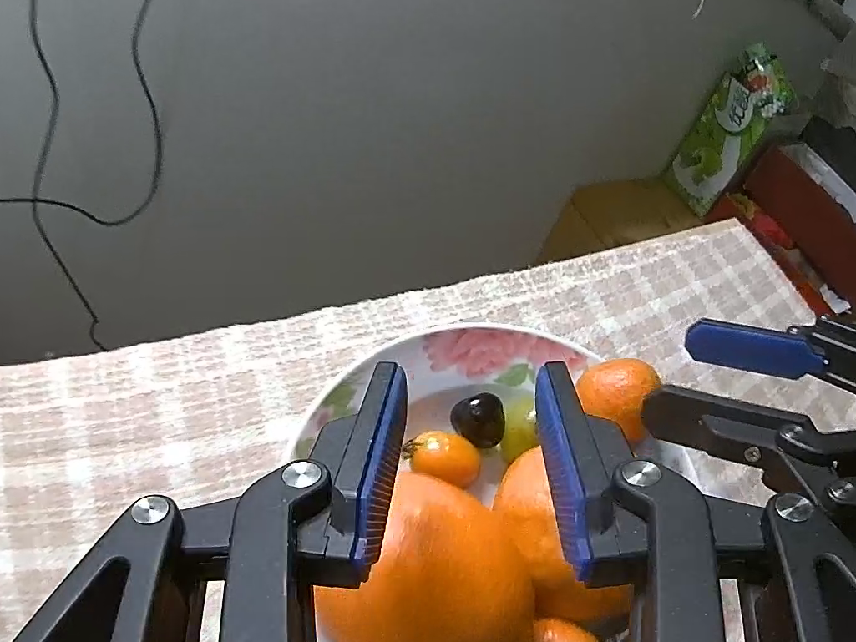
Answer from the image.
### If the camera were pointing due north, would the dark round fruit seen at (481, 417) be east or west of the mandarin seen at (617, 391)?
West.

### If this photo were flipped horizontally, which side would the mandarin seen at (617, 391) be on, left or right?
Left.

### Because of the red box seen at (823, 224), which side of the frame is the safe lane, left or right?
Left.

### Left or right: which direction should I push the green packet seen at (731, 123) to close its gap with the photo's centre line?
Left.

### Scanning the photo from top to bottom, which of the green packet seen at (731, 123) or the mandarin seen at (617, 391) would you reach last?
The mandarin.

